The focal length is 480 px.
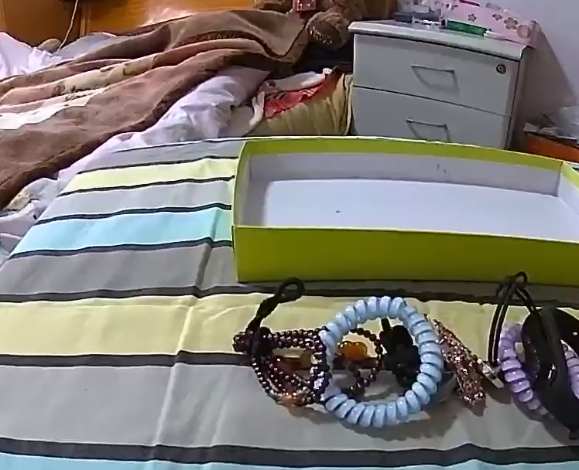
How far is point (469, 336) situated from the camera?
221 mm

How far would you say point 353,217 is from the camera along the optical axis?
12.55 inches

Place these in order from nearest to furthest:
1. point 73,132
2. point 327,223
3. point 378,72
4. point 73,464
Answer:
point 73,464, point 327,223, point 73,132, point 378,72

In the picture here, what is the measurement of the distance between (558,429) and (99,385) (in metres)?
0.205

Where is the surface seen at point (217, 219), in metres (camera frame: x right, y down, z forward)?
(-0.048, -0.011, 0.324)

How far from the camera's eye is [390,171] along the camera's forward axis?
1.247 feet

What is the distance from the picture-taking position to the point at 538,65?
1269 millimetres

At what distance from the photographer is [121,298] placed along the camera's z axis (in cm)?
24.9

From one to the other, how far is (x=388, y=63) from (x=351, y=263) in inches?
37.32

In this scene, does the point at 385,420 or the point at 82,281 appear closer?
the point at 385,420

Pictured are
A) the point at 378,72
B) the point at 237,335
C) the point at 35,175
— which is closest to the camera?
the point at 237,335

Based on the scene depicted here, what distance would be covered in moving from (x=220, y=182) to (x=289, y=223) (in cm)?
9.5

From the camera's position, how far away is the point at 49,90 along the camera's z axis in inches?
45.93

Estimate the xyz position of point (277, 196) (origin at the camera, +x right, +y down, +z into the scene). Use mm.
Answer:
(-9, -28, 349)

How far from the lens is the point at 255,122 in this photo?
94.7 centimetres

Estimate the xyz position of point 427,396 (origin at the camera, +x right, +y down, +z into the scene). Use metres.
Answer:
(0.053, 0.060, 0.169)

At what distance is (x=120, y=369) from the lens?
20.2 cm

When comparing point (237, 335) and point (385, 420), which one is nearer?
point (385, 420)

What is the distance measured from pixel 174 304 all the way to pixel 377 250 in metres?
0.109

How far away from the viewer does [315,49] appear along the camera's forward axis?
3.952ft

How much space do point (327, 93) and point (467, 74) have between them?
336 mm

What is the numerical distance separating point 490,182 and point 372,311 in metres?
0.250

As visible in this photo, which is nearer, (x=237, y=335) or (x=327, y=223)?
(x=237, y=335)
